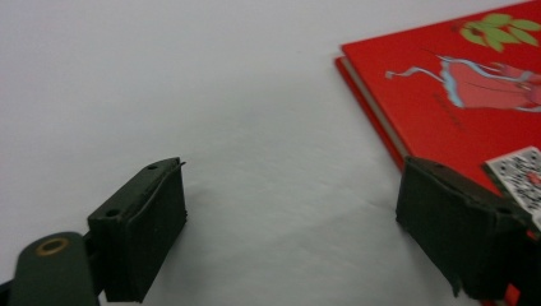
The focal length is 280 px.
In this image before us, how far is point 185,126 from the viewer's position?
120mm

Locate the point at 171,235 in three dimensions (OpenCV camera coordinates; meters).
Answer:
(-0.030, 0.024, 0.082)

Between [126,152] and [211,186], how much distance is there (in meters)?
0.039

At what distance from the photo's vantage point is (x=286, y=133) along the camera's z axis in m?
0.118

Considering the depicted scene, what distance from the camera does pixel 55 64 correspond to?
0.137 m

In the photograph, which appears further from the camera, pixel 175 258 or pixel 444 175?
pixel 175 258

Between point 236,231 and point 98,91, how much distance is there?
0.308ft

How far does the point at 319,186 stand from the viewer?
10.7 cm

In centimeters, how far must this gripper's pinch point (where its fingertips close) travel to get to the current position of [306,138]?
1.5

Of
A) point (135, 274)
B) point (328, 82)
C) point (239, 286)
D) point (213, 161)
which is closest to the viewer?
point (135, 274)

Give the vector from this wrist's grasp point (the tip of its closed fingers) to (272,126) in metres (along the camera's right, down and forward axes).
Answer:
(-0.009, -0.019, 0.007)

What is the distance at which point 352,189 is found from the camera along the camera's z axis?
0.350 ft

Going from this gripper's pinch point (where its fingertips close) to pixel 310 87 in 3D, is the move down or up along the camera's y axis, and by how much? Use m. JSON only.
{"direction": "up", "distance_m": 0.038}

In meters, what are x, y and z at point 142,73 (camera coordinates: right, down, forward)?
(-0.062, -0.039, 0.134)

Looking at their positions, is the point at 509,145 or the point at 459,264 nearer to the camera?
the point at 459,264

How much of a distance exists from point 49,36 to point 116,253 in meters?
0.146

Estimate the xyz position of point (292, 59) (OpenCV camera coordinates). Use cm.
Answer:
(1.1, -4.7, 13.9)

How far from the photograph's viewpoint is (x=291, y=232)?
0.099 metres

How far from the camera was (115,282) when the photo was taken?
63 mm

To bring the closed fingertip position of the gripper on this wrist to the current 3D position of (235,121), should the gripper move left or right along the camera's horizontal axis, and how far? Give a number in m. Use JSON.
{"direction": "left", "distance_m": 0.025}

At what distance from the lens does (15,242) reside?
9.7 centimetres

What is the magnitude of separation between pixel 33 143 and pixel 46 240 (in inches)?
3.08

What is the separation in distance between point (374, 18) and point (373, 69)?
0.054 meters

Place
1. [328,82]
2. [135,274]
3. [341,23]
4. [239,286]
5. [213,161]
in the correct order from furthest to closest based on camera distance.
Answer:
[341,23] → [328,82] → [213,161] → [239,286] → [135,274]

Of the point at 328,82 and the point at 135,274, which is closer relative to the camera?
the point at 135,274

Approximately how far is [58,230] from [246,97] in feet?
0.293

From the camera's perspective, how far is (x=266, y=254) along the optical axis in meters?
0.095
